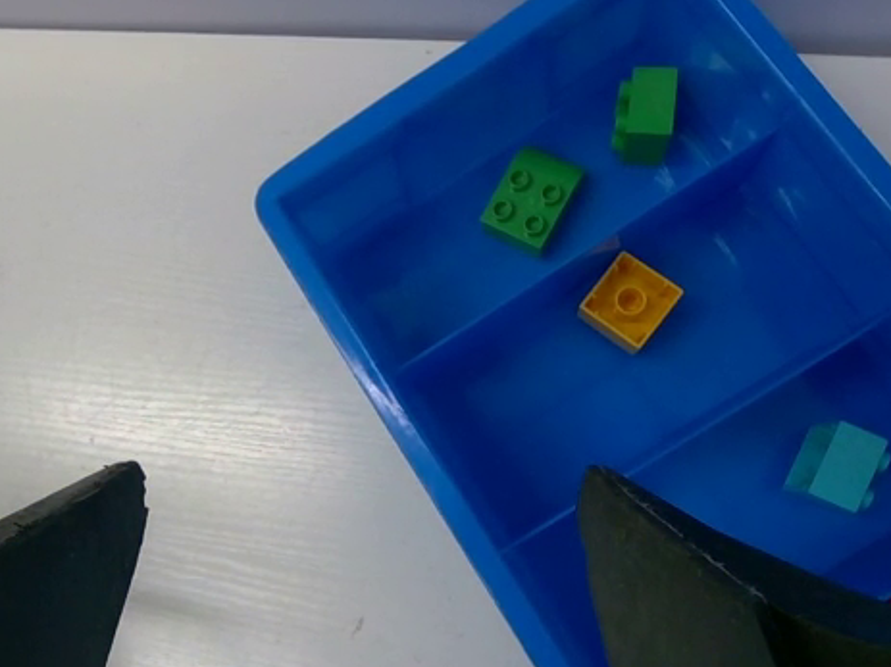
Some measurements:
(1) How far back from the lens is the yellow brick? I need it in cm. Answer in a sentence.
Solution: I'd say 33.2 cm.
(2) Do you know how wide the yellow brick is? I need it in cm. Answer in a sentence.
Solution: It's about 3.2 cm across.
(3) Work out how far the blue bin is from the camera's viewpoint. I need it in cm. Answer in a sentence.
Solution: I'd say 32.4 cm.
